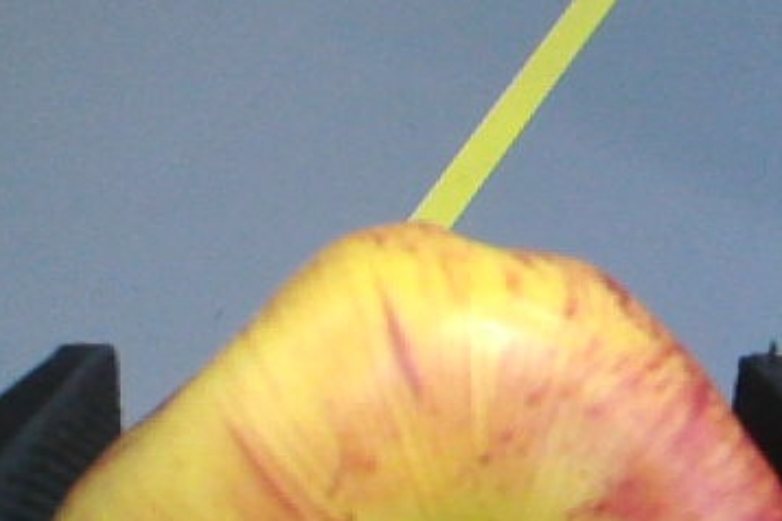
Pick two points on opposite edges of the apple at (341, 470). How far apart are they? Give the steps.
Physical span ≈ 6.0 cm
Edges: (90, 470), (769, 470)
Span in the image = 769 − 90 = 679 px
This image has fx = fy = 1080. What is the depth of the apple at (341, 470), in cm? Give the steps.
Distance = focal length × physical span ÷ span in the image = 1080 × 6.0 ÷ 679 = 9.5 cm
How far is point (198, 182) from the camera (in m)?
1.475
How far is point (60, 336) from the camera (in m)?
1.310
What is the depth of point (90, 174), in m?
1.511
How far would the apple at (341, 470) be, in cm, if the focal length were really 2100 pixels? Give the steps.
Distance = focal length × physical span ÷ span in the image = 2100 × 6.0 ÷ 679 = 18.6 cm
